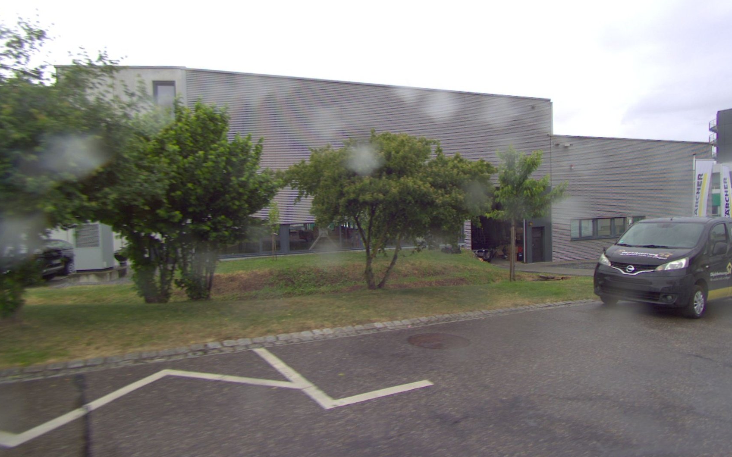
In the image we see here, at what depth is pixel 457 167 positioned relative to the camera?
8.35 meters

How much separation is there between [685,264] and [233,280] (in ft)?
40.0

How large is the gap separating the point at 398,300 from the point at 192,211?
13.8 feet

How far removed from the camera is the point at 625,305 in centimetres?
782

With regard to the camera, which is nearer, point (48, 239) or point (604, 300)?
point (48, 239)

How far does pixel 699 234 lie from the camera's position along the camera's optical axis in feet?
24.6

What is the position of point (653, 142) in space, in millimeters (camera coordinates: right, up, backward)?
(20085, 5775, -29331)

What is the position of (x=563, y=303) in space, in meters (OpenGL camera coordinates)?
(3.83, -1.40, -8.15)

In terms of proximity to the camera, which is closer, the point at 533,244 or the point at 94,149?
the point at 94,149

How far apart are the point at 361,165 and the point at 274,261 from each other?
28.4ft

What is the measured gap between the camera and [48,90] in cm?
493

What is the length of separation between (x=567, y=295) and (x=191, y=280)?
7953 millimetres

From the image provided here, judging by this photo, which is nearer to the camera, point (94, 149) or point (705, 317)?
point (94, 149)

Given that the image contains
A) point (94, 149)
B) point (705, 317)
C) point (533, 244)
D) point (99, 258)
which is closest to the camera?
point (94, 149)

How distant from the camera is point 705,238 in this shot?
851cm

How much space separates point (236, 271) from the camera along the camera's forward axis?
14579 millimetres

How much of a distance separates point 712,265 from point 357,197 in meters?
6.93

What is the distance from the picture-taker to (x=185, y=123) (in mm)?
7853

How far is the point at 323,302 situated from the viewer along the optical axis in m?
7.62

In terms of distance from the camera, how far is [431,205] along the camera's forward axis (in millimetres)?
7943

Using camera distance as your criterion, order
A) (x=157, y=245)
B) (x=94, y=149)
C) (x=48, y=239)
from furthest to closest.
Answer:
1. (x=157, y=245)
2. (x=94, y=149)
3. (x=48, y=239)

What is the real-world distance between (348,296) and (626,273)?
17.2 feet

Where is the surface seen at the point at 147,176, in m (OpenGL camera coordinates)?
(-3.29, 0.75, -6.46)
